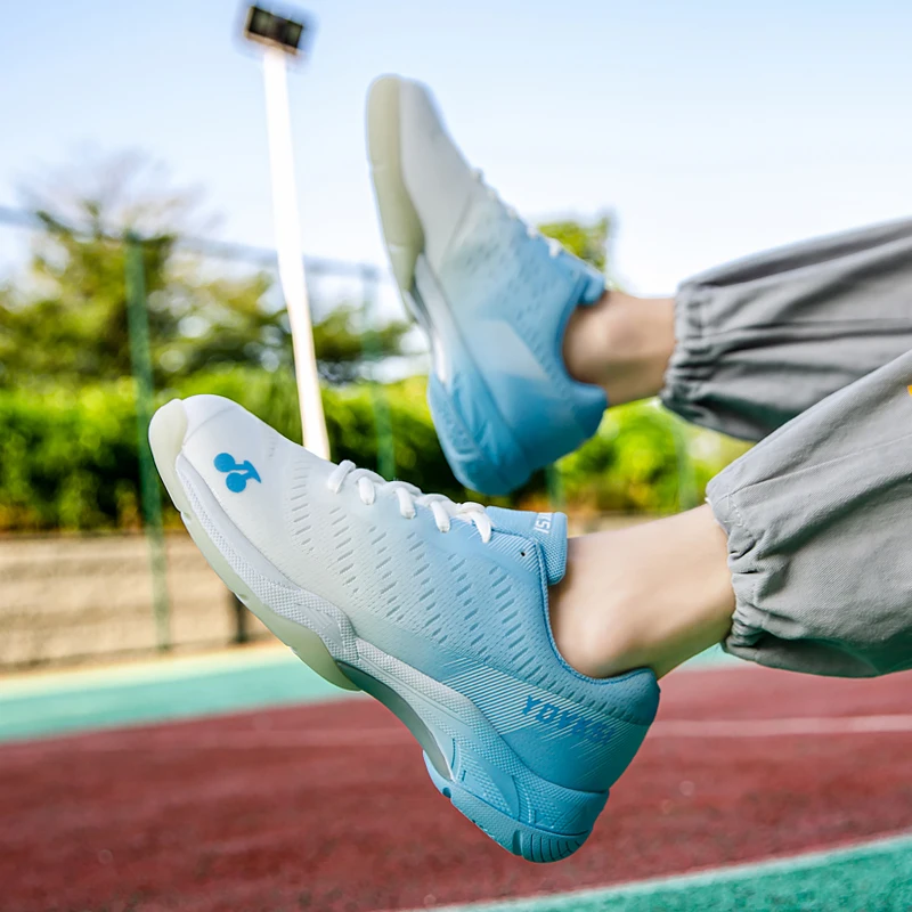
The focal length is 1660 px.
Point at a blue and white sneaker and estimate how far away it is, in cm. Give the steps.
Location: (413, 618)
Opposite edges: (167, 406), (608, 786)
Apparent size = sqrt((608 - 167)^2 + (786 - 406)^2) = 582 px
True size: about 26.5 cm
Depth = focal length * true size / apparent size = 1660 * 26.5 / 582 = 75.6 cm
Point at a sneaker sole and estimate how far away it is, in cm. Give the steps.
Location: (379, 673)
Opposite edges: (149, 440), (570, 854)
Apparent size = sqrt((570 - 149)^2 + (854 - 440)^2) = 590 px
True size: about 26.8 cm
Depth = focal length * true size / apparent size = 1660 * 26.8 / 590 = 75.4 cm
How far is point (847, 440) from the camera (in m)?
0.73
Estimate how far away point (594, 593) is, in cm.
75.0
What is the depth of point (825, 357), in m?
0.87
